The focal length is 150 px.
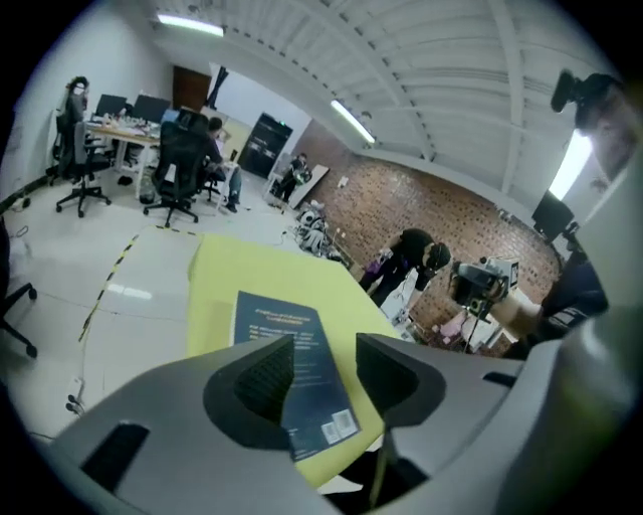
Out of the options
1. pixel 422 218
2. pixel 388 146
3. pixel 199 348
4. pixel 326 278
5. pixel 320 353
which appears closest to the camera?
pixel 199 348

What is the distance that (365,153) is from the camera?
11.960 feet

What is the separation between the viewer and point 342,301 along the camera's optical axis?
0.525 metres

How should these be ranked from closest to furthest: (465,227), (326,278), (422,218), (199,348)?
(199,348) → (326,278) → (465,227) → (422,218)

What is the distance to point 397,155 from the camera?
295.0 centimetres

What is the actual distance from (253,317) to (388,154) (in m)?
4.277

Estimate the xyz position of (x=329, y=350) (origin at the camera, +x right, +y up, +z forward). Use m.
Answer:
(0.007, -0.174, 0.269)

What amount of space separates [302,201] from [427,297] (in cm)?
460.4

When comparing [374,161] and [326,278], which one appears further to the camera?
[374,161]

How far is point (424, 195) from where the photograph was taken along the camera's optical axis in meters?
2.438

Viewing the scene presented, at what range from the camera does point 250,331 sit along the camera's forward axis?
21.7cm

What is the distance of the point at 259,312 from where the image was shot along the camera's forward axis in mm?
257

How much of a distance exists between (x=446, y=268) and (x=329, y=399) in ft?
8.685

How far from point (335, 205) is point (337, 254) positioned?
171.6cm

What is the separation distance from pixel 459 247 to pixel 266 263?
2.708m

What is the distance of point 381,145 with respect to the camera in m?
3.314

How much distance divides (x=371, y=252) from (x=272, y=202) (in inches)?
109.20

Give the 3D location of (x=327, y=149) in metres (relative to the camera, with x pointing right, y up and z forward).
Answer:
(0.061, 4.218, 5.029)

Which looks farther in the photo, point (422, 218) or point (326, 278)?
point (422, 218)

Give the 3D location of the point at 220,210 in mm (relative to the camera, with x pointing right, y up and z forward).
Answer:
(-1664, 793, 2081)

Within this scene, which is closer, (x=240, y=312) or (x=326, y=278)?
(x=240, y=312)

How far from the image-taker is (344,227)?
3.779 meters

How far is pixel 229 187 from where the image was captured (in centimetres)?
201.6
